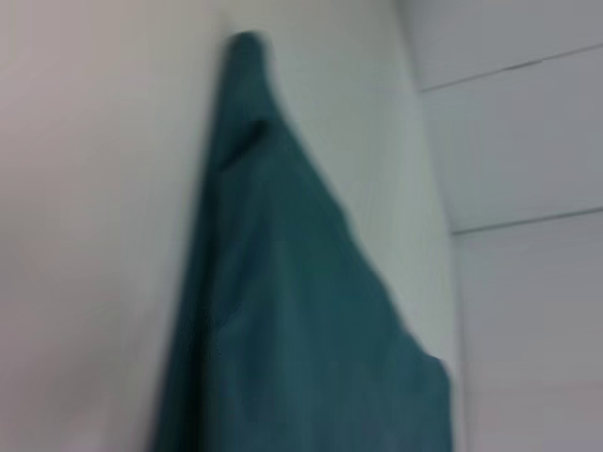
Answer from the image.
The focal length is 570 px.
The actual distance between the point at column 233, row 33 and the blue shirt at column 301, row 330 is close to 155 mm.
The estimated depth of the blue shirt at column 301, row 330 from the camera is 300 mm.
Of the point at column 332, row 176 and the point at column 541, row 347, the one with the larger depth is the point at column 541, row 347.
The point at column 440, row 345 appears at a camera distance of 796 mm.
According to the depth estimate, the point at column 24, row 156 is 152 mm from the camera.
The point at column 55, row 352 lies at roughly 151 mm from the camera.
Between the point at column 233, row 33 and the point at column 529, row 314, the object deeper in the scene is the point at column 529, row 314.
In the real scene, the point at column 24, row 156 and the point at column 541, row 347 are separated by 1023 mm, point to point.
